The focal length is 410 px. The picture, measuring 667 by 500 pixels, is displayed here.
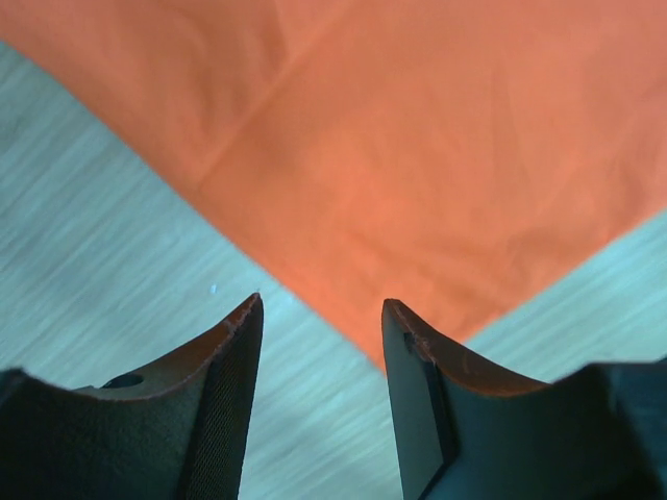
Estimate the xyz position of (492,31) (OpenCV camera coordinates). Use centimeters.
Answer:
(7.8, -10.9, 20.1)

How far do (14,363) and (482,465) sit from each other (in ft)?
0.96

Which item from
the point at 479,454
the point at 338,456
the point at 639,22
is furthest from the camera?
the point at 338,456

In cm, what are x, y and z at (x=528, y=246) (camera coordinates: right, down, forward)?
(12.3, -0.4, 25.8)

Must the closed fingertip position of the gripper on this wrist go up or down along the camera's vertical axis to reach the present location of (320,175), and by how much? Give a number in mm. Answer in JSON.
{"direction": "up", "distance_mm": 60}

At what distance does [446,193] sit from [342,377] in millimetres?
150

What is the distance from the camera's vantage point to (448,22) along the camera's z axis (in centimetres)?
19.6

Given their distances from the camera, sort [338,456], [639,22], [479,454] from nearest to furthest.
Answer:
[479,454]
[639,22]
[338,456]

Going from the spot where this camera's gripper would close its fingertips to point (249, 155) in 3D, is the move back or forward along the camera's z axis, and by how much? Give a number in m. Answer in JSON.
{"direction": "forward", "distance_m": 0.063}

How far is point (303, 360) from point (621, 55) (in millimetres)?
259

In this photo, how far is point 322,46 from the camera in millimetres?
193

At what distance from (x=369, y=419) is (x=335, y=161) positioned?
0.21m

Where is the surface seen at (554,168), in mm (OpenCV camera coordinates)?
(131, -50, 241)

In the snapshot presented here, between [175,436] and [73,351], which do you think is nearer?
[175,436]

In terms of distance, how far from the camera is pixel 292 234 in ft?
0.78

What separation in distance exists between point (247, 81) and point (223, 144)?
33mm

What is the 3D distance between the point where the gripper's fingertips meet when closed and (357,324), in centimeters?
12.9

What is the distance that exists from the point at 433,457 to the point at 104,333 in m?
0.24

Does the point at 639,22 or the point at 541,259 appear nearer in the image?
the point at 639,22

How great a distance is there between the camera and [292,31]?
0.619ft

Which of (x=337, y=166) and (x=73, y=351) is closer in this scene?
(x=337, y=166)

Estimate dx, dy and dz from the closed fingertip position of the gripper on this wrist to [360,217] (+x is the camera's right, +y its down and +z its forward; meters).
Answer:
(0.018, -0.039, 0.089)

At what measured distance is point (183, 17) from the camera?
0.18 meters

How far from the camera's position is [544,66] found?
21.2cm

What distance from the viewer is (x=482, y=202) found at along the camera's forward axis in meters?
0.24

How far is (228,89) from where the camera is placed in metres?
0.20

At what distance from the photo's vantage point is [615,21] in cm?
20.6
